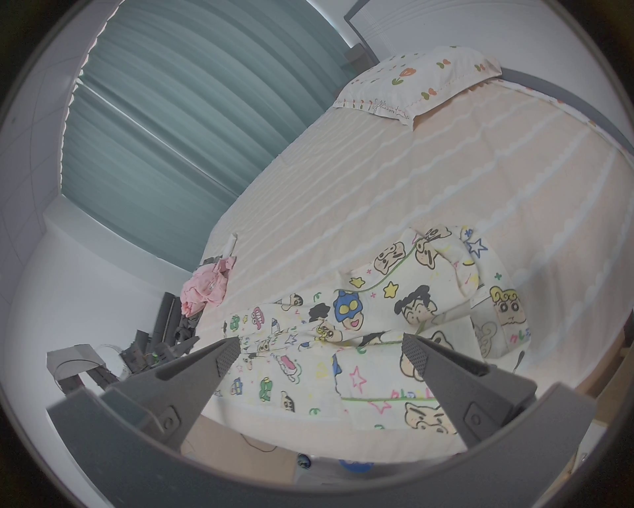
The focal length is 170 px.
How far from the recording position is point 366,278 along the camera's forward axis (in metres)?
0.237

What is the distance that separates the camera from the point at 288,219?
1.636 feet

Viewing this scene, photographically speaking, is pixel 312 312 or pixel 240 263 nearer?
pixel 312 312

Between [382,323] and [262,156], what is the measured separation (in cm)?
162.4

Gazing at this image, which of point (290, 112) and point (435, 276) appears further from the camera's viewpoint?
point (290, 112)

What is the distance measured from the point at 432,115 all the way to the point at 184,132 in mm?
1754

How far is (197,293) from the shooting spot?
23.22 inches

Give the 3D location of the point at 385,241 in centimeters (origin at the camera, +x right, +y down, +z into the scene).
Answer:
(10.7, -2.0, 25.3)

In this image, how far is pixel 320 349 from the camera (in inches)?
8.31

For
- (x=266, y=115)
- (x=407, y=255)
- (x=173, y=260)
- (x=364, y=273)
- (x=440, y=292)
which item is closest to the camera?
(x=440, y=292)

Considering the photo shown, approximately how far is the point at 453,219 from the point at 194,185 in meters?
1.978

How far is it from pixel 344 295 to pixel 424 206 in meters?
0.181

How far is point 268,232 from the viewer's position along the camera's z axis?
1.817 feet

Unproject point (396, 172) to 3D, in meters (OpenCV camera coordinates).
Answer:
(0.156, -0.160, 0.299)

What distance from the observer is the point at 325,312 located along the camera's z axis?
253 mm

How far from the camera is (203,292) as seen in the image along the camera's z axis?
1.885ft

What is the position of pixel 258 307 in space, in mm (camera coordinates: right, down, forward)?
(-133, 121, 372)

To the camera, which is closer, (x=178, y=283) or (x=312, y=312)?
(x=312, y=312)

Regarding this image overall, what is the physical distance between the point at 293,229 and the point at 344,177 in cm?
19.0

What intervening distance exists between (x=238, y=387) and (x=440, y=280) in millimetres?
432

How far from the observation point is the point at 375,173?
339mm

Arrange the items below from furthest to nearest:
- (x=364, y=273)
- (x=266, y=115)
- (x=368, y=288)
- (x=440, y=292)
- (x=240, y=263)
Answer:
(x=266, y=115)
(x=240, y=263)
(x=364, y=273)
(x=368, y=288)
(x=440, y=292)

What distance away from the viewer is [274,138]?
126.7cm
